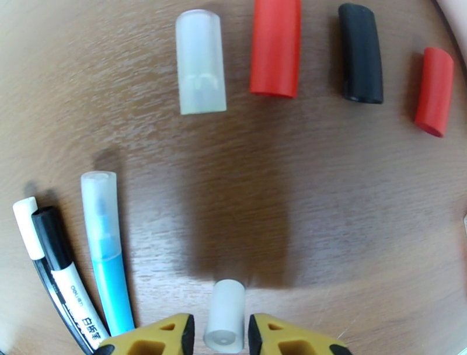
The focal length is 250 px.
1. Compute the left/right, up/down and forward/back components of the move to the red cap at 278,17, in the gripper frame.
Right: 0.6 in / up: 4.2 in / forward: 0.9 in
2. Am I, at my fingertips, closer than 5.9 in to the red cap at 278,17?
Yes
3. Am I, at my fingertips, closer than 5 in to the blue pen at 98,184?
Yes
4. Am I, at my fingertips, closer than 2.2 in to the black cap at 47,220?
No
